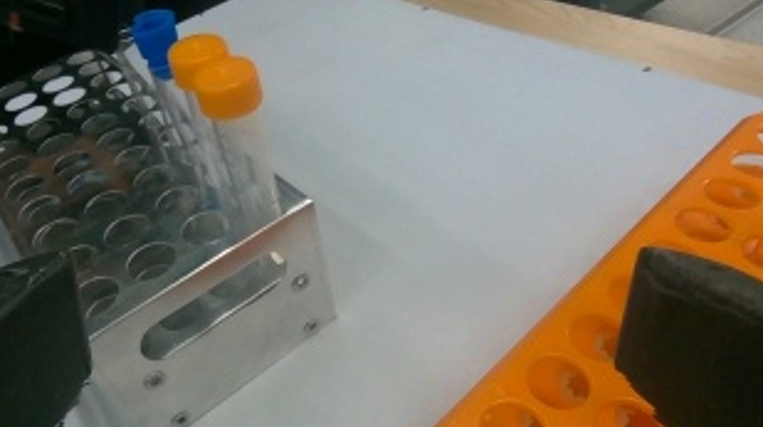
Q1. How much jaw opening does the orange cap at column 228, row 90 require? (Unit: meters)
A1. 0.02 m

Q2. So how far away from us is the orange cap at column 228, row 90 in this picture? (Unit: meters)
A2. 0.16 m

